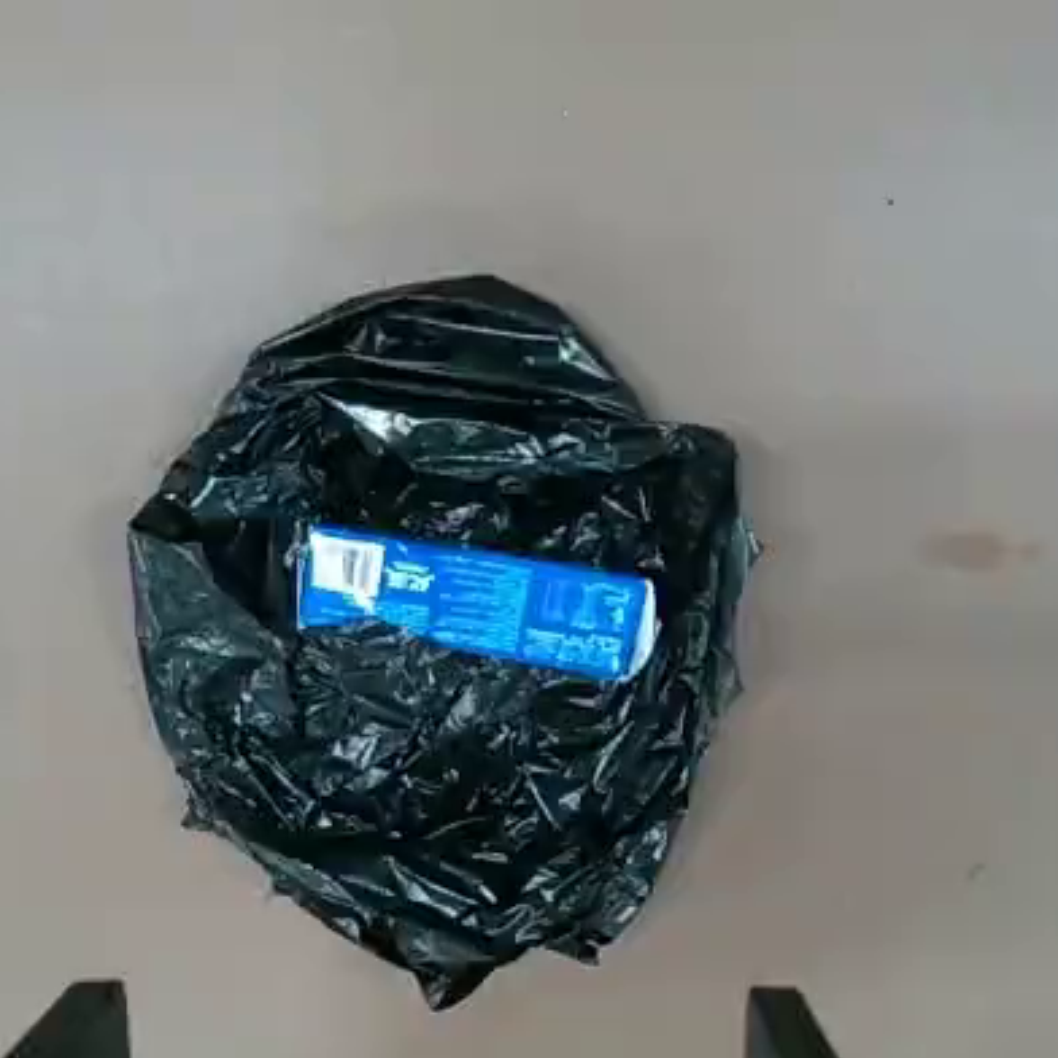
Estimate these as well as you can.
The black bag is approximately 0.326 m in width.
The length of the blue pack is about 0.185 m.
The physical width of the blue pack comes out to 0.052 m.
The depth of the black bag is 0.628 m.
